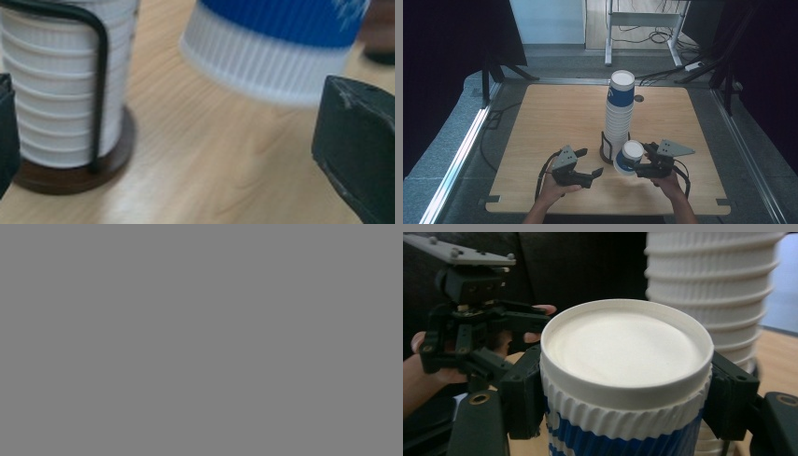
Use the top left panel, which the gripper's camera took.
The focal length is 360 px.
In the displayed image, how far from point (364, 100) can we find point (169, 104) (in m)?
0.24

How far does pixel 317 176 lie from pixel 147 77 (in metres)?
0.17

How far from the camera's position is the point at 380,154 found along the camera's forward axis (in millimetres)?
83

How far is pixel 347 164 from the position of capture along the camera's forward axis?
9.3 centimetres

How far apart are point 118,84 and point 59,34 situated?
0.05m

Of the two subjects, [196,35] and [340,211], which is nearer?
[196,35]

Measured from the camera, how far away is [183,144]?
289mm

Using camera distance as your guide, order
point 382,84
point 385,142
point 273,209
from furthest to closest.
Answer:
point 382,84 > point 273,209 > point 385,142

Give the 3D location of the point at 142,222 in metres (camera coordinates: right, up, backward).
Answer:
(-0.035, -0.070, -0.230)

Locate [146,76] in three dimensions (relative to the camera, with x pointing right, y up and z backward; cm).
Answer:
(-4.9, 3.4, -34.1)

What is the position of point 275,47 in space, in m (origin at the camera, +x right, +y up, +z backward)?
(0.029, 0.025, -0.144)

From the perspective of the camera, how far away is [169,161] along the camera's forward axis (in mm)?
273

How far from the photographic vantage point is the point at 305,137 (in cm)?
33.2

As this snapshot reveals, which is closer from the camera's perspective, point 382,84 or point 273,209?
point 273,209

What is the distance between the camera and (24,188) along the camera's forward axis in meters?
0.22

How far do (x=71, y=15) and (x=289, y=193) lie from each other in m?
0.20

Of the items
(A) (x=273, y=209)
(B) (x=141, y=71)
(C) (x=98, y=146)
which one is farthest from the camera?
(B) (x=141, y=71)

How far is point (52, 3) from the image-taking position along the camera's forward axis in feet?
0.50

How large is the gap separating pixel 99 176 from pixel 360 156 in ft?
0.59

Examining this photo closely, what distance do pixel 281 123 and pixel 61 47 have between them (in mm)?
224

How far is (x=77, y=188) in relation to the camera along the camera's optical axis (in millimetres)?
227

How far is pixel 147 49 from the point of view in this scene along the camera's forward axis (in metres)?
0.38
